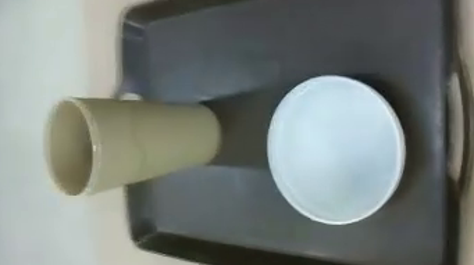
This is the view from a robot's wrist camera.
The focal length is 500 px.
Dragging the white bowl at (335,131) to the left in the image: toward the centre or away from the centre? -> toward the centre
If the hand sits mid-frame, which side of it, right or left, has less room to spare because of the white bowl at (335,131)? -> right
